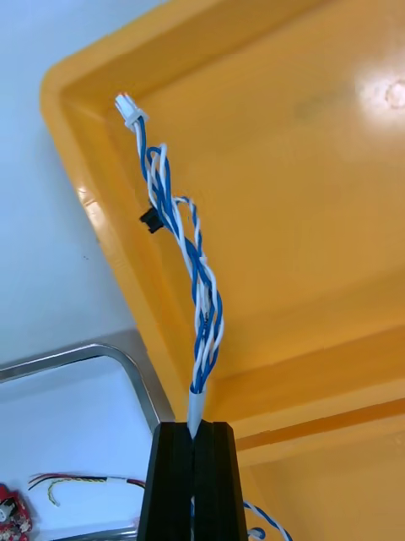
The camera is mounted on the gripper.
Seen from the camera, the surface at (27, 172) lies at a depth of 0.313m.
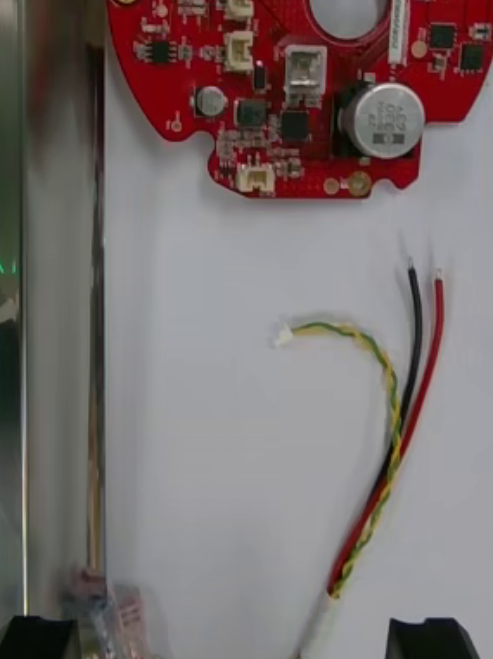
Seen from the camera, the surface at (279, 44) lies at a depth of 0.152m.
